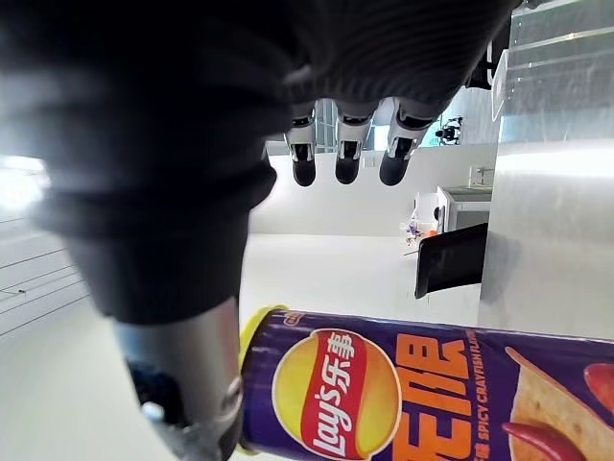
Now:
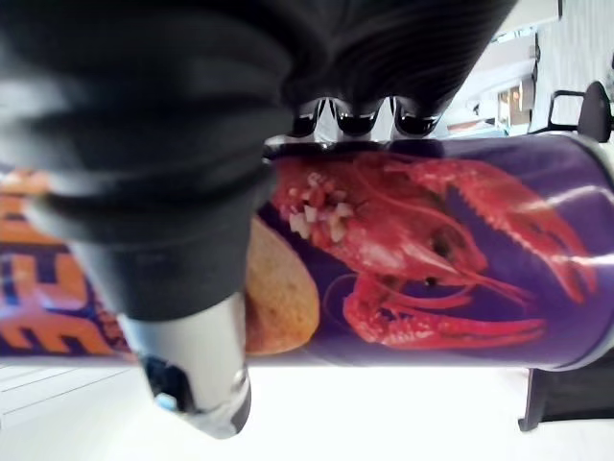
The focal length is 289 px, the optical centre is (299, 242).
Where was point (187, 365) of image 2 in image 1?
moved
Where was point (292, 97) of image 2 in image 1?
on the gripper
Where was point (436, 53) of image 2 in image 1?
on the gripper
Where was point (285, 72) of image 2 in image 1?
on the gripper
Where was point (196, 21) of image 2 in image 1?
on the gripper
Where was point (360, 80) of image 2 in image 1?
on the gripper
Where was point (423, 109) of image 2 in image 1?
on the gripper
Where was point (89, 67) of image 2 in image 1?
on the gripper
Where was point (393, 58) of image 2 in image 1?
on the gripper
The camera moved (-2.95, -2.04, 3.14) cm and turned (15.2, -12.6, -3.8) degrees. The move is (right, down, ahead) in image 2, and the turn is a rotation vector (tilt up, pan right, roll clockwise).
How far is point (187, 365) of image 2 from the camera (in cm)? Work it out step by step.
In image 1: it moved, so can't triangulate
Depth: about 6.6 cm
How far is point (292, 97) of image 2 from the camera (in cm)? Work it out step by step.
In image 1: it moves with the camera, so can't triangulate
Depth: about 7.7 cm
